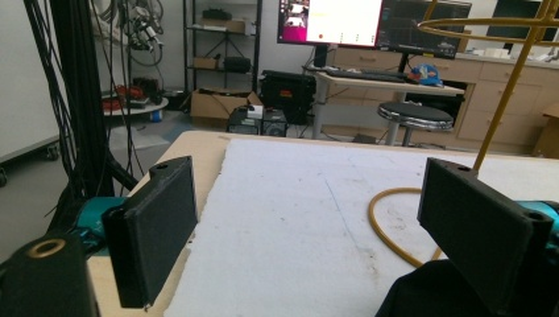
Between pixel (339, 57) and pixel (248, 235), the nearer to the camera turns out to be pixel (248, 235).
Pixel (317, 46) is at a depth of 1.79 metres.
The segment joining pixel (313, 79) and pixel (293, 54) has a length of 0.46 metres.
Measured from the camera, pixel (375, 218) is 0.29 metres away.
From pixel (248, 235) to pixel (317, 46) it is 1.75 metres.
